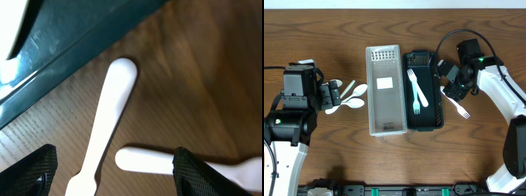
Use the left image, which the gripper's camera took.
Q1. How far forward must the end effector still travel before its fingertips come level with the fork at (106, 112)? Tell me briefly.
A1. About 6.5 cm along the axis.

